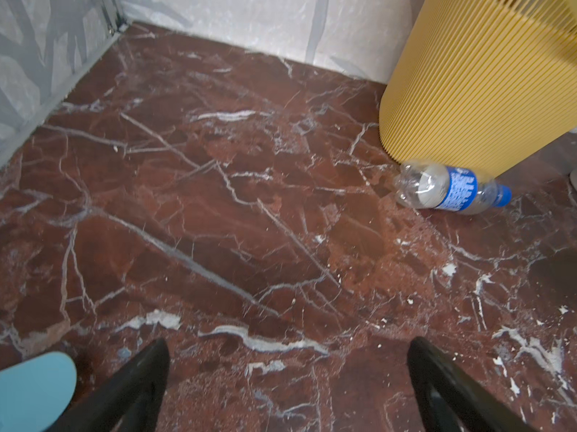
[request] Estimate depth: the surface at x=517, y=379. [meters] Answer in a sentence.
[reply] The z-distance from the camera to the surface at x=517, y=379 is 0.26 meters.
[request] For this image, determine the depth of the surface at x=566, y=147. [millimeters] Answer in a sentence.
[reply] The depth of the surface at x=566, y=147 is 507 millimeters.
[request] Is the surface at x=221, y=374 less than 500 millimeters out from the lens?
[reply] yes
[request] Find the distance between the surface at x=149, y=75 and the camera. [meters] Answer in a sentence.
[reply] In camera coordinates, the surface at x=149, y=75 has a depth of 0.39 meters.
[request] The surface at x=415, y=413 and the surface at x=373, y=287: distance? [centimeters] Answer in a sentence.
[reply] Between the surface at x=415, y=413 and the surface at x=373, y=287, the distance is 11 centimeters.
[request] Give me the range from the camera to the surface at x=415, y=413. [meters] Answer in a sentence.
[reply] The surface at x=415, y=413 has a depth from the camera of 0.23 meters.
